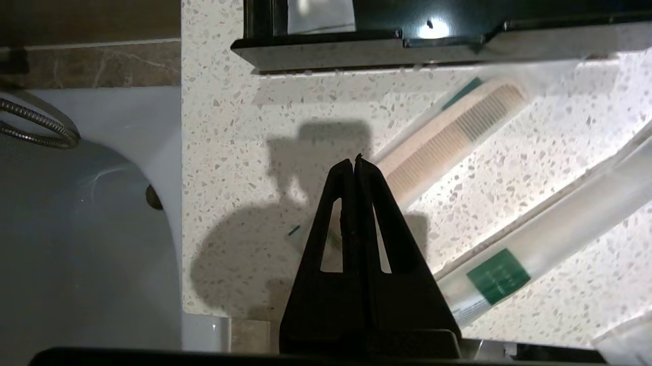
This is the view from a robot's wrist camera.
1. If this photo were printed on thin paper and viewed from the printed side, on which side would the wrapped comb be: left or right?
right
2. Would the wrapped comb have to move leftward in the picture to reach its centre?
yes
